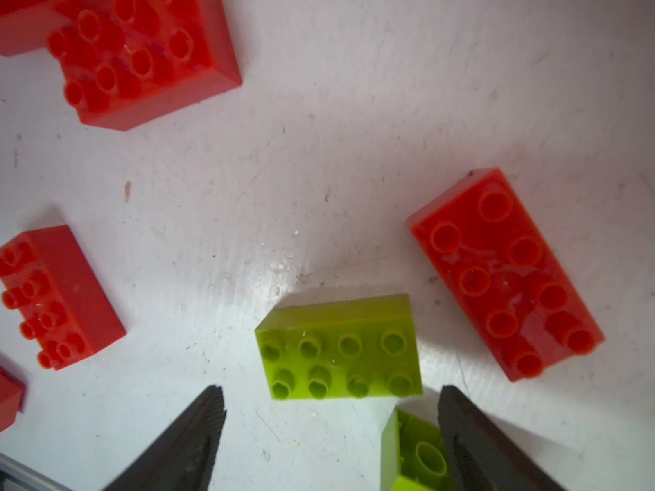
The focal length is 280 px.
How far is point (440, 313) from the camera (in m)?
0.116
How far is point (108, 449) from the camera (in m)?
0.180
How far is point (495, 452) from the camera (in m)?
0.064
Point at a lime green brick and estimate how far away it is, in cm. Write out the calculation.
Position in the image: (339, 348)
Edges: (263, 361), (416, 343)
Span in the image = √((416 − 263)² + (361 − 343)²) = 154 px
Actual span ≈ 6.1 cm
Depth = focal length × actual span / span in the image = 280 × 6.1 / 154 = 11.1 cm
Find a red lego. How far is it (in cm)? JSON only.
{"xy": [478, 236], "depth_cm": 8.9}
